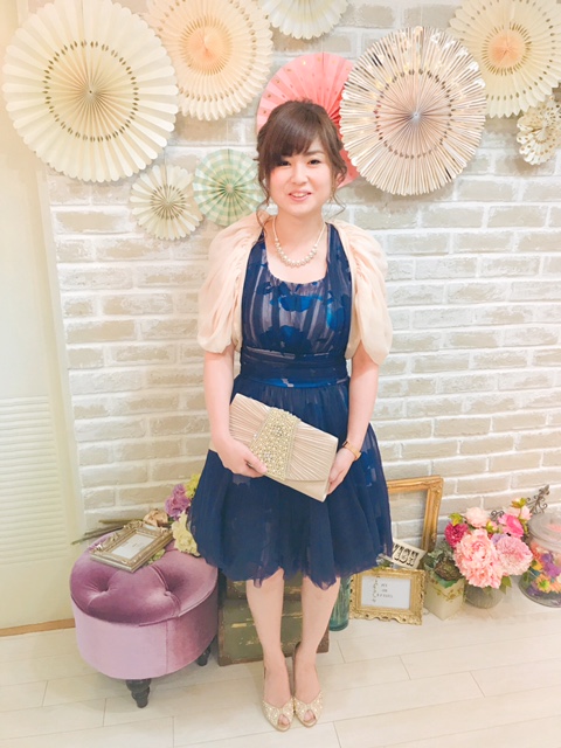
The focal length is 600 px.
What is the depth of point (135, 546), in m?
1.80
